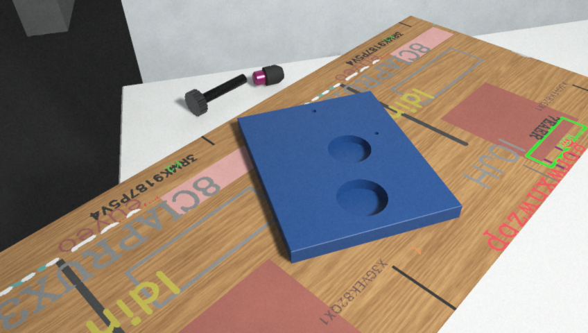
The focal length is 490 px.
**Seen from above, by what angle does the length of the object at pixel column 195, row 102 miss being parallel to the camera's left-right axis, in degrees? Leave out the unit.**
45

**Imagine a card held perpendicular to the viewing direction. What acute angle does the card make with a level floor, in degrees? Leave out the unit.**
48

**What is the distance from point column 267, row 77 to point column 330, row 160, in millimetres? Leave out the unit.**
163

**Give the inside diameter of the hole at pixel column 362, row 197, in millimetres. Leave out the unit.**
45

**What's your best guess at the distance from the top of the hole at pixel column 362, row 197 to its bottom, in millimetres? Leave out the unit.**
12

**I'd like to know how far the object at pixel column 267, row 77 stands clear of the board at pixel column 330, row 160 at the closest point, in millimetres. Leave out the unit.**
64

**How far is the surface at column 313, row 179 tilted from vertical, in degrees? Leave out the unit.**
90

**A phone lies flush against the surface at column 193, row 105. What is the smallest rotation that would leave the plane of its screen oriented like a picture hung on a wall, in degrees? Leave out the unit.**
0

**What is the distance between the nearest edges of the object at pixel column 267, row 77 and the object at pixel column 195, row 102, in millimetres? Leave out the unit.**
9

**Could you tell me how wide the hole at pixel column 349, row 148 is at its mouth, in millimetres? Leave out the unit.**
42

